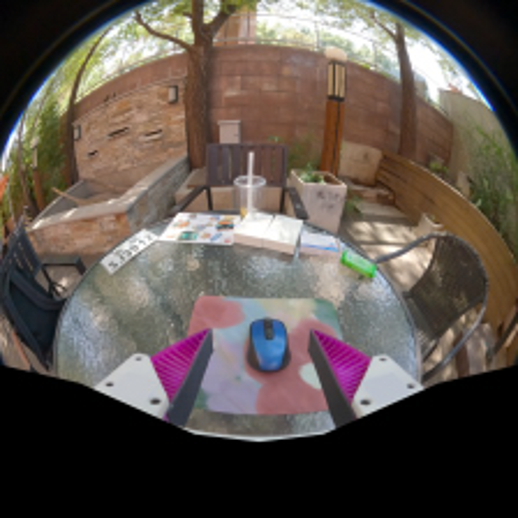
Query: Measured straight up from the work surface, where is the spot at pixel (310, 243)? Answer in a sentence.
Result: Relative to the work surface, the height of the spot at pixel (310, 243) is 0.6 inches.
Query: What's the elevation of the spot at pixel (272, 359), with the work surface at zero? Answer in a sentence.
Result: The spot at pixel (272, 359) is 1.4 inches above the work surface.
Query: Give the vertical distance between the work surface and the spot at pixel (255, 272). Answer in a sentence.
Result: Measured up from the work surface, the spot at pixel (255, 272) is at 0.0 inches.
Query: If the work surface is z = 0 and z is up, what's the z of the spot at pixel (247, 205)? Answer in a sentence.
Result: Relative to the work surface, the height of the spot at pixel (247, 205) is 1.5 inches.
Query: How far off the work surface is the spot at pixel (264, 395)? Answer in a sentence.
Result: Measured up from the work surface, the spot at pixel (264, 395) is at 0.0 inches.
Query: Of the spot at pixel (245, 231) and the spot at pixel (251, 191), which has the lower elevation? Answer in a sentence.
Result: Of the spot at pixel (245, 231) and the spot at pixel (251, 191), the spot at pixel (245, 231) is lower.
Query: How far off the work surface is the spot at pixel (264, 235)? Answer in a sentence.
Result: Measured up from the work surface, the spot at pixel (264, 235) is at 1.0 inches.
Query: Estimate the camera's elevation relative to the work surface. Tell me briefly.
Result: The lens's height over the work surface is 11.6 inches.
